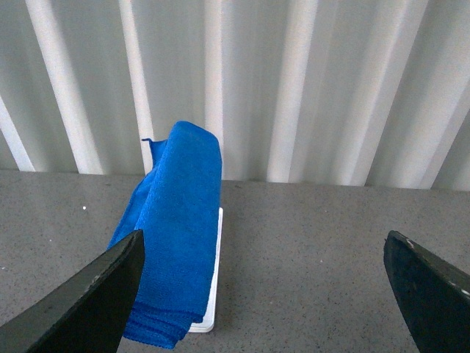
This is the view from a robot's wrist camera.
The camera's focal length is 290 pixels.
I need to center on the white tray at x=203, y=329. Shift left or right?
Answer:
Left.
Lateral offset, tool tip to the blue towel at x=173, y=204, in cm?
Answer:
7.6 cm left.
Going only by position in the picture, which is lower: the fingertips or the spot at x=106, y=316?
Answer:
The spot at x=106, y=316.
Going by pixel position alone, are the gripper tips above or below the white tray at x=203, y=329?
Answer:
Above.
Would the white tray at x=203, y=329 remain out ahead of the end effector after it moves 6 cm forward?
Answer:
Yes.
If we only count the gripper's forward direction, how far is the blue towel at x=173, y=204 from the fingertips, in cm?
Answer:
19.2 cm.
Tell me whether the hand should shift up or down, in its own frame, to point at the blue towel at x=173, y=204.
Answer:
Down.
